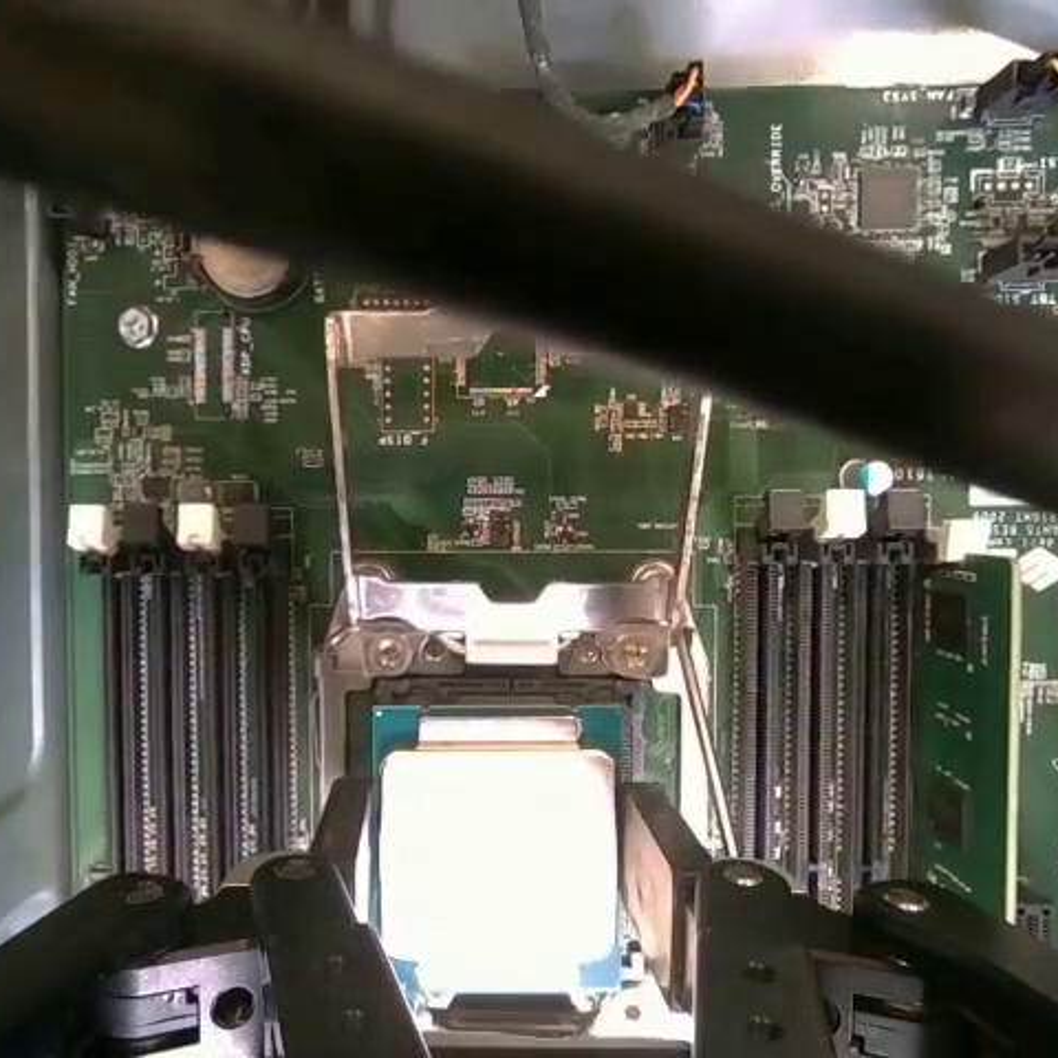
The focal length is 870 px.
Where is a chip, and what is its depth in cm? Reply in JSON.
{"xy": [887, 188], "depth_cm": 16.4}
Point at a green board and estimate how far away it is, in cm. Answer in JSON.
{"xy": [510, 468], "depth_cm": 17.0}
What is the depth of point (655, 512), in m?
0.169
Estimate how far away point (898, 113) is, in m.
0.164
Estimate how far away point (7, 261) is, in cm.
16.1
